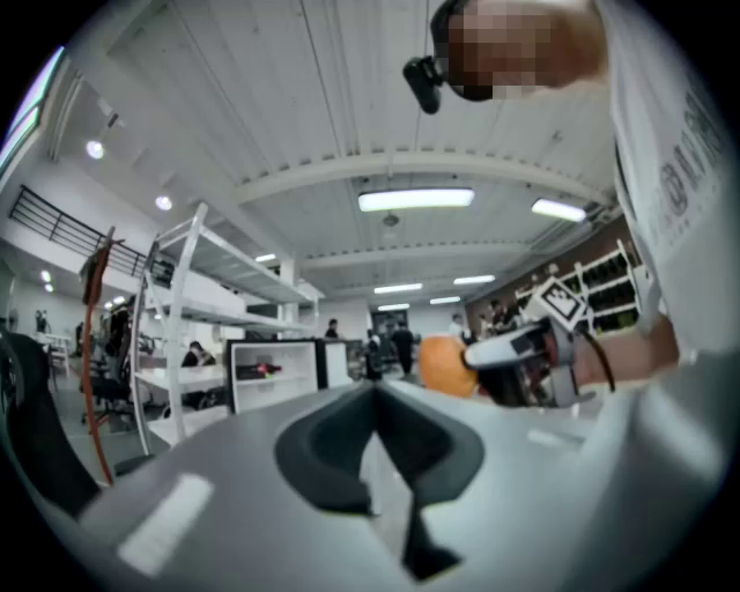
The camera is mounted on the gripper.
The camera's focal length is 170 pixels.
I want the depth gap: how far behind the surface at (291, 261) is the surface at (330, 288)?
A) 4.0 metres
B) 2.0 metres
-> B
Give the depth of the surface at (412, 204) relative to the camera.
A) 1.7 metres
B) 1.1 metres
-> A
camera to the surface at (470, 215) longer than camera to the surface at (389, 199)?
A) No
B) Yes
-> B
